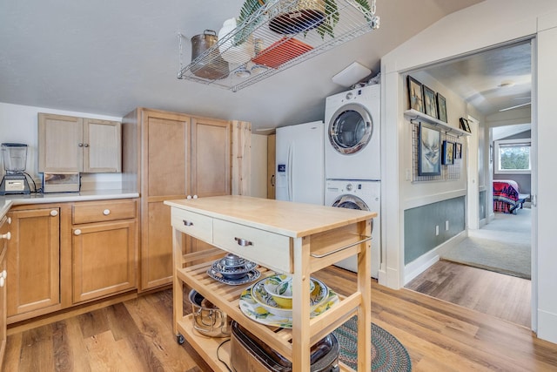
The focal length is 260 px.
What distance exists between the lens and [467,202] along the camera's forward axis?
4.57 metres

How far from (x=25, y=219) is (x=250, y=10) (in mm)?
2025

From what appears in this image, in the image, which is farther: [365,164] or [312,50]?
[365,164]

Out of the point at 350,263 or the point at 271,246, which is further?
the point at 350,263

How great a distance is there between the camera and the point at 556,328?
1.64m

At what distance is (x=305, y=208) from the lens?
52.7 inches

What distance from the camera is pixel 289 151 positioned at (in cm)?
342

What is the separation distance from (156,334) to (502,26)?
3270 mm

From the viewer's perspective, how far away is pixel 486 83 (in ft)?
11.7

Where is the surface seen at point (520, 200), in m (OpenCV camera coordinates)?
(6.52, 0.40, 6.97)

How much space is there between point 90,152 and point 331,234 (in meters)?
2.46

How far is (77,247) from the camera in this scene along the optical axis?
199 centimetres

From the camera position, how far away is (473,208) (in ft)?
15.8

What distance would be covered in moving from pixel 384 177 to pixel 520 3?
153 centimetres

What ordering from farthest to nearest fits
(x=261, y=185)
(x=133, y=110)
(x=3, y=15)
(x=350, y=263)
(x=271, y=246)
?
1. (x=261, y=185)
2. (x=350, y=263)
3. (x=133, y=110)
4. (x=3, y=15)
5. (x=271, y=246)

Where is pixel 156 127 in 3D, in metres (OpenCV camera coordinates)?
(-1.09, -0.52, 2.30)

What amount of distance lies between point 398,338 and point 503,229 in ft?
15.1

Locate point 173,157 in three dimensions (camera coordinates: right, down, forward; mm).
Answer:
(-978, -268, 2410)

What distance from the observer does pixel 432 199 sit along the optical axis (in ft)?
10.2

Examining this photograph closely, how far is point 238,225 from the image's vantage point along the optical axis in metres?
1.13

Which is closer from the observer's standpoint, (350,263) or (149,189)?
(149,189)

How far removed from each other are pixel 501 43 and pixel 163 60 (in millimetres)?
2509

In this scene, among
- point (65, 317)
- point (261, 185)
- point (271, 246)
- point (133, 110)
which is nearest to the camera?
point (271, 246)
